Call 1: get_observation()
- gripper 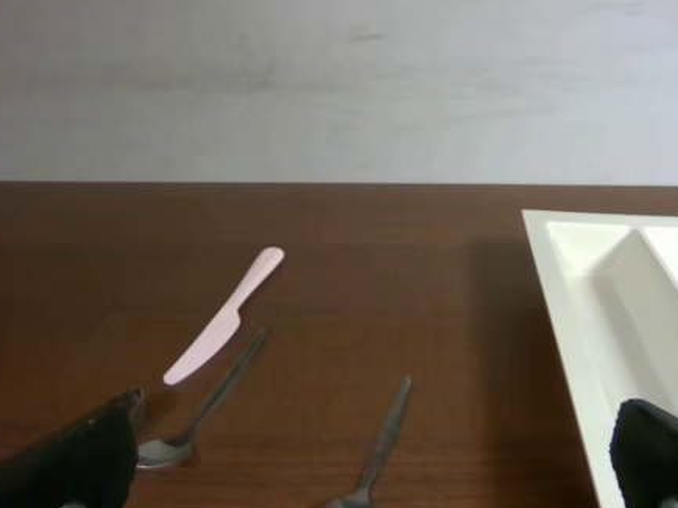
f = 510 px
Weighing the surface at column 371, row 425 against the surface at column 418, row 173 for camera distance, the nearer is the surface at column 371, row 425.
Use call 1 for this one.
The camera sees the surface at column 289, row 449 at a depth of 29.2 centimetres.
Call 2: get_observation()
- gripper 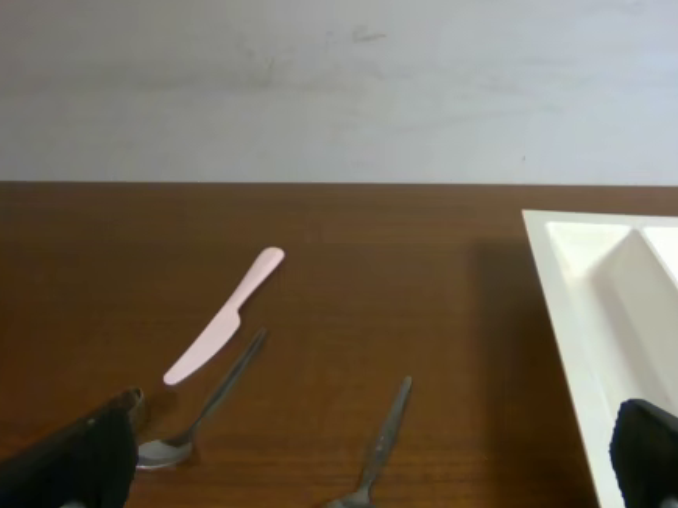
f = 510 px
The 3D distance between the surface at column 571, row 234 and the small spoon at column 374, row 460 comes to 25.4 centimetres.
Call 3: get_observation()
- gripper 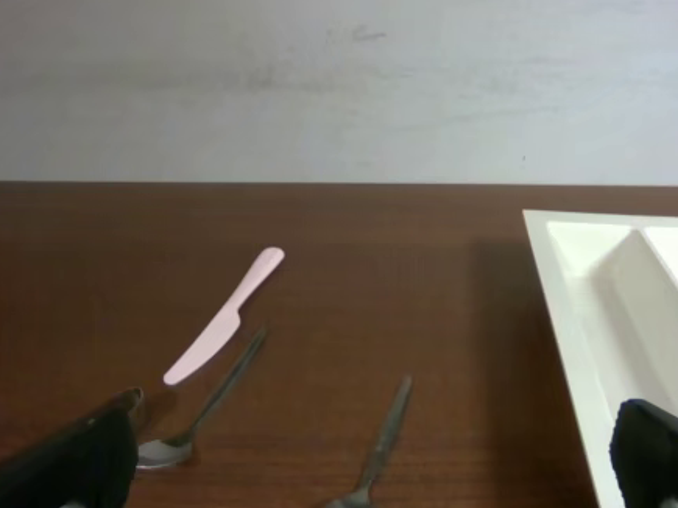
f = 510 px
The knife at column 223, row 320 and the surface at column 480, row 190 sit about 34.5 centimetres from each other.
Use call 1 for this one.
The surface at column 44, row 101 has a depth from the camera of 61.0 centimetres.
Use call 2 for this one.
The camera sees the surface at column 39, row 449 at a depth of 7.7 centimetres.
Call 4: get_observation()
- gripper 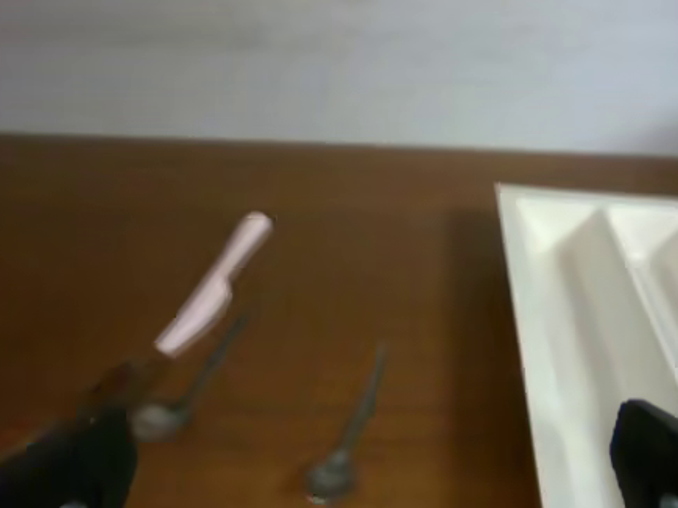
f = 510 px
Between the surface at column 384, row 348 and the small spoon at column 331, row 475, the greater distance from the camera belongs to the surface at column 384, row 348.
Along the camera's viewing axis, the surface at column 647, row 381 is 30.6 centimetres out.
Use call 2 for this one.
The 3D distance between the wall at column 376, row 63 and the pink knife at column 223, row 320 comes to 32.6 centimetres.
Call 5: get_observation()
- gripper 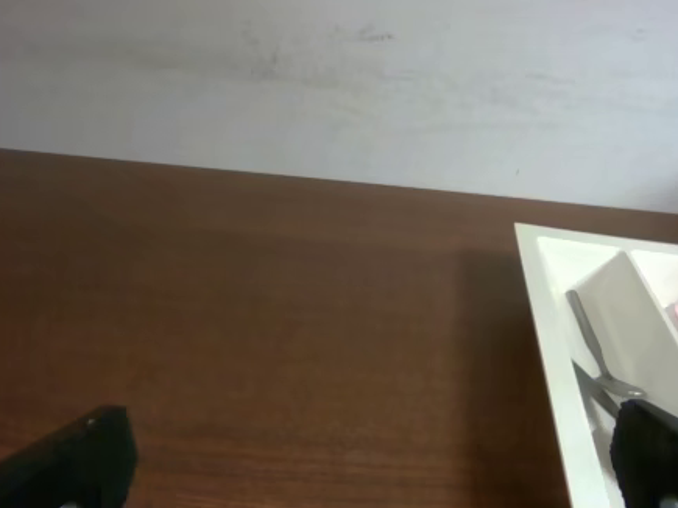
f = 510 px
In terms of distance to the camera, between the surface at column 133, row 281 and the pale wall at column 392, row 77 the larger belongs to the pale wall at column 392, row 77.
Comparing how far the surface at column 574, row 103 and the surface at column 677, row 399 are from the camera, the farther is the surface at column 574, row 103.
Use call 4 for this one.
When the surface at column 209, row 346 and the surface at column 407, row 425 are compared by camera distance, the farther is the surface at column 209, row 346.
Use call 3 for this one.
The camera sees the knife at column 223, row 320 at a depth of 39.4 centimetres.
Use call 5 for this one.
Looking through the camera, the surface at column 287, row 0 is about 53.4 centimetres away.
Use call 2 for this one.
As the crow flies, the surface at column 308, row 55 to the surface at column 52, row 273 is 33.3 centimetres.
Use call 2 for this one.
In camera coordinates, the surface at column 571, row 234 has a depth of 41.0 centimetres.
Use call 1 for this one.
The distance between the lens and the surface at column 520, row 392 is 31.7 centimetres.
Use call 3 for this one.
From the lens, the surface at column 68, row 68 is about 58.8 centimetres away.
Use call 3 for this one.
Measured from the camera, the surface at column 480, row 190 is 58.9 centimetres away.
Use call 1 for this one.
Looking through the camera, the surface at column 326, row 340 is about 37.3 centimetres away.
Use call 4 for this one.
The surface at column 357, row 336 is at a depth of 38.0 centimetres.
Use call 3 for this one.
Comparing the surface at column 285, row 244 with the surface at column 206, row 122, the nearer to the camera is the surface at column 285, row 244.
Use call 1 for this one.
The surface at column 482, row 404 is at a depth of 31.1 centimetres.
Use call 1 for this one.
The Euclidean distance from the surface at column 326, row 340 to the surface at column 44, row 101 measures 47.4 centimetres.
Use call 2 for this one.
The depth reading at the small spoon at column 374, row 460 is 28.2 centimetres.
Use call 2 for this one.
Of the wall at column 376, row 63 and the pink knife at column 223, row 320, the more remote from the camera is the wall.
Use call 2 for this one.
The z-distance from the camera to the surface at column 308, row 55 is 55.2 centimetres.
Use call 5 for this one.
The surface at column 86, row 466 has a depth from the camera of 8.4 centimetres.
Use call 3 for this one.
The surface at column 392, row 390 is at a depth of 32.6 centimetres.
